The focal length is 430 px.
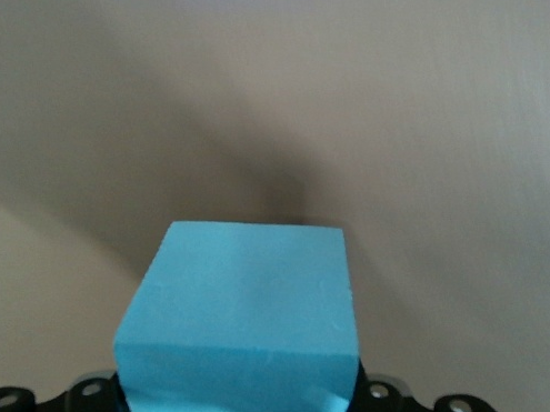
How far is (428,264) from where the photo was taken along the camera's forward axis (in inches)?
6.87

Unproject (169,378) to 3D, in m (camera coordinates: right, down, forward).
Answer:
(-0.026, 0.043, 0.108)

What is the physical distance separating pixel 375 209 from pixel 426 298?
0.155 ft

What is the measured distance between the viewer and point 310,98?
152 mm

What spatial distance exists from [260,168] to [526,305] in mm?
123

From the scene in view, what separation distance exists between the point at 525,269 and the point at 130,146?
0.164 metres

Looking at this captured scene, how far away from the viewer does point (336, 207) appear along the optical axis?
0.170 m

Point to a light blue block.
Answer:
[240,317]

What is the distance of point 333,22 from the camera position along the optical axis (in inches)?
5.53

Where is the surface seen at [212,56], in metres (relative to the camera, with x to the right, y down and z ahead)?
(-0.022, -0.053, 0.151)

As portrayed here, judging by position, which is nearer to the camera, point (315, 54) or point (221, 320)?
point (221, 320)

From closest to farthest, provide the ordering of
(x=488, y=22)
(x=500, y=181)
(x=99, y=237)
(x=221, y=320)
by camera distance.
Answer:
(x=221, y=320)
(x=488, y=22)
(x=500, y=181)
(x=99, y=237)

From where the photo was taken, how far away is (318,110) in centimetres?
15.4

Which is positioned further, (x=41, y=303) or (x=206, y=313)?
(x=41, y=303)

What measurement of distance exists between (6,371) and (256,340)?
21.0 centimetres

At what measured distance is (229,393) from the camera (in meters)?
0.110

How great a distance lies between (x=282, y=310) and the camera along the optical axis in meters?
0.116

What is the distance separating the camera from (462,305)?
181 millimetres
